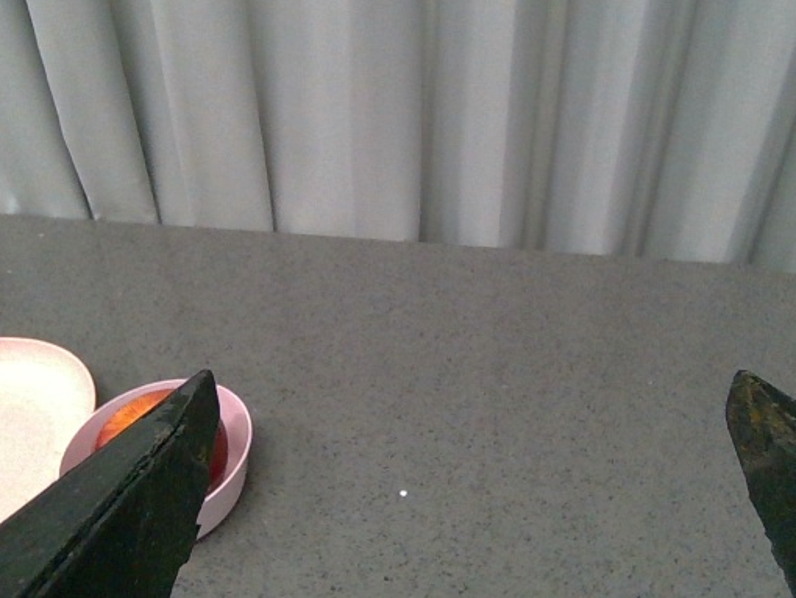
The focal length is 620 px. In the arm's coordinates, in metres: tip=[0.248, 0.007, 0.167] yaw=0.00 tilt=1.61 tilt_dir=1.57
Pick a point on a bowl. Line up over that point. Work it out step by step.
Bowl: at (236, 458)
Going straight down, the gripper lands: below the picture
Error right in the picture ≈ -0.129 m
Error up in the picture ≈ 0.224 m
Picture right, in the arm's axes = (cos(yaw), sin(yaw)) = (cos(0.00), sin(0.00)) = (1.000, 0.000)
Picture up, in the arm's axes = (-sin(yaw), cos(yaw)) = (0.000, 1.000)
Move = error right × picture right + error up × picture up = -0.129 × (1.000, 0.000) + 0.224 × (0.000, 1.000) = (-0.129, 0.224) m
New position = tip + move = (0.248, 0.007) + (-0.129, 0.224) = (0.119, 0.231) m
Length of the move = √((-0.129)² + 0.224²) = 0.258 m
Lined up already (within 0.02 m)? 0.258 ≥ 0.02, so no
